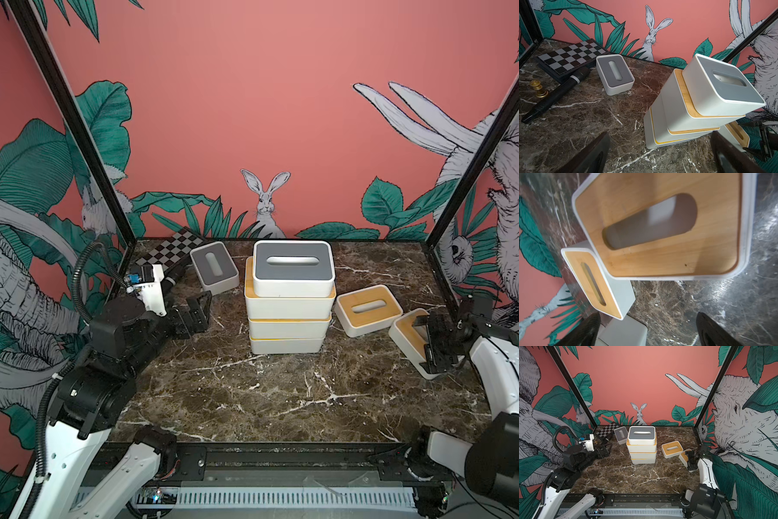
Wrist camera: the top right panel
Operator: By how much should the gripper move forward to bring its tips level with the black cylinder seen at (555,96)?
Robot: 22.2 cm along the approach axis.
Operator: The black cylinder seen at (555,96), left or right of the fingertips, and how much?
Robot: From here, 34.9 cm to the left.
